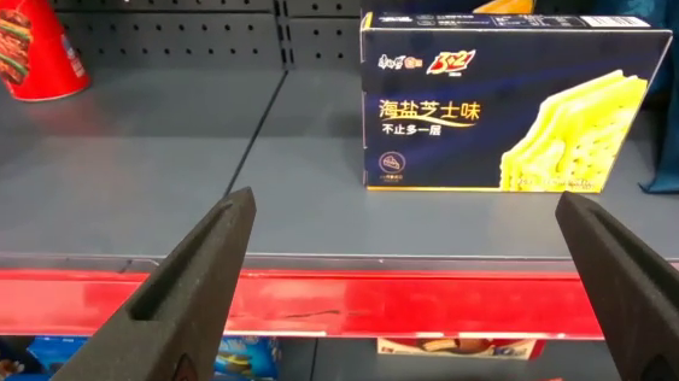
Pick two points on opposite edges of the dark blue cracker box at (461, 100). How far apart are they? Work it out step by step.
Real size ≈ 16.3 cm
Edges: (362, 99), (640, 103)
Size in pixels = √((640 − 362)² + (103 − 99)²) = 278 px
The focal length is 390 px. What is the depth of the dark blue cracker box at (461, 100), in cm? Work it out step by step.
Depth = focal length × real size ÷ size in pixels = 390 × 16.3 ÷ 278 = 22.9 cm
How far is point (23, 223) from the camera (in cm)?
25.3
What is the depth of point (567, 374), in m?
0.62
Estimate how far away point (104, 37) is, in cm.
45.0
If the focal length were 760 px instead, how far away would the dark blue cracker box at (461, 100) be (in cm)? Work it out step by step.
Depth = focal length × real size ÷ size in pixels = 760 × 16.3 ÷ 278 = 44.6 cm
